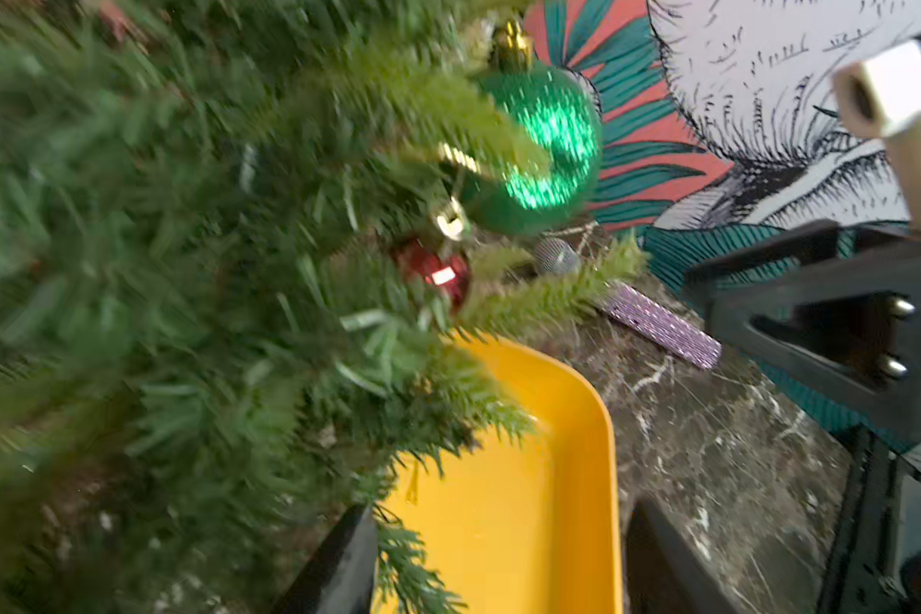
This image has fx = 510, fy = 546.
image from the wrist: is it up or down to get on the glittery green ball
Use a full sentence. Aiming the end effector at the glittery green ball requires, in the camera image, a move up.
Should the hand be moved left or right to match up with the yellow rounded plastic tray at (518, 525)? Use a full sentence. For alignment with the yellow rounded plastic tray, the direction of travel is right.
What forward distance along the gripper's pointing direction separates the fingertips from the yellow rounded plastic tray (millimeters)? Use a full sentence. In the pointing direction, the distance still to close between the jaws and the yellow rounded plastic tray is 195 mm.
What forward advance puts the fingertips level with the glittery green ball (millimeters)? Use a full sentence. The fingertips would draw level with the glittery green ball after a forward move of 87 mm.
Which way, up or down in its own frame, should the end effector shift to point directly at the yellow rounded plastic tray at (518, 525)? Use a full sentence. In the tool frame, pointing straight at the yellow rounded plastic tray at (518, 525) requires the gripper to move down.
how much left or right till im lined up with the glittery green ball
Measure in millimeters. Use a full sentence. Measured left/right from the fingertips, the glittery green ball sits 6 mm to the right.
